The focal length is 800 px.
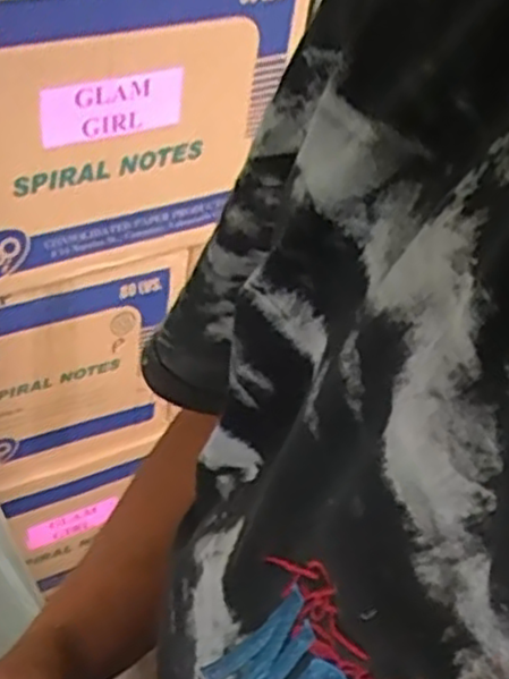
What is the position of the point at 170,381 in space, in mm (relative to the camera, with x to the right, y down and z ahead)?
(-38, 19, 359)

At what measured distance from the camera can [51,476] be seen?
3.306 ft

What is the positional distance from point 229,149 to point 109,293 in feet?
0.640

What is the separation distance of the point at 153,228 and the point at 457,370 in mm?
673

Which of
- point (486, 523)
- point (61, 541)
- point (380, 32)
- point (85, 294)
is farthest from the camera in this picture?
point (61, 541)

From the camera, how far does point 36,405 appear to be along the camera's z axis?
91.8 cm

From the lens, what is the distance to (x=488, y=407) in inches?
7.27

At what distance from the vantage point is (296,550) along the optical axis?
0.221m

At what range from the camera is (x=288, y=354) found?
257mm

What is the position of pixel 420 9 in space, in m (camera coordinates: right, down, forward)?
(0.040, -0.080, 0.219)

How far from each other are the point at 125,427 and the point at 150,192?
352 mm

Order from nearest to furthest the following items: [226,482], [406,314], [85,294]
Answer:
1. [406,314]
2. [226,482]
3. [85,294]

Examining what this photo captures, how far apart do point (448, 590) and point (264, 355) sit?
0.320ft

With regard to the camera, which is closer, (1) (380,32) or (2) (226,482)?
(1) (380,32)

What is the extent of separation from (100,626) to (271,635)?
124 millimetres

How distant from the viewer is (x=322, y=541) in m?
0.211

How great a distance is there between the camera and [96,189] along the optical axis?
762 mm

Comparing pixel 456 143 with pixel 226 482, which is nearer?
pixel 456 143

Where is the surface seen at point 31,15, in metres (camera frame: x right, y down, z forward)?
(-0.173, -0.245, 0.645)

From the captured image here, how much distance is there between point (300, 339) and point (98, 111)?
0.525 metres

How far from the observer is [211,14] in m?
0.731

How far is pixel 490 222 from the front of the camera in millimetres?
191

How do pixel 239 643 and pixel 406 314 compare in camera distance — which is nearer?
pixel 406 314
